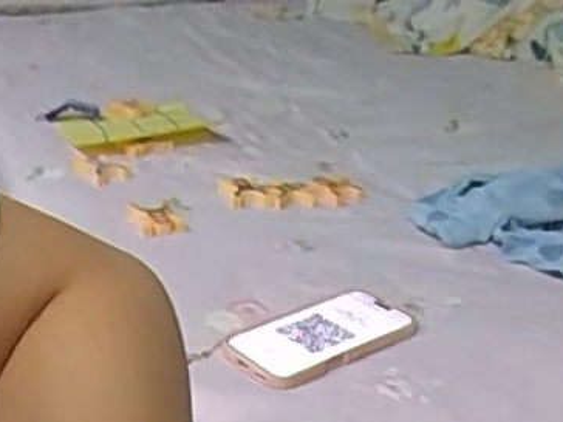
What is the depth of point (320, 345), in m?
0.700
